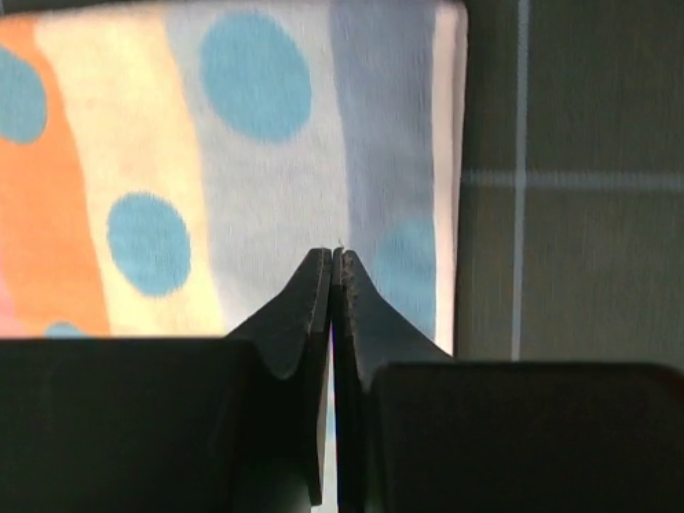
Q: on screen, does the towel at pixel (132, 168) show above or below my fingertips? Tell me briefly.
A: In the picture, the towel at pixel (132, 168) is above the fingertips.
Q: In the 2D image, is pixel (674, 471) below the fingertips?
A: Yes.
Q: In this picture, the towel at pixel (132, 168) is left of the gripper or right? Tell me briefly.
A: Should be left.
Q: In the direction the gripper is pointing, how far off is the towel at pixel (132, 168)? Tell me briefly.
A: About 7.0 cm along the axis.
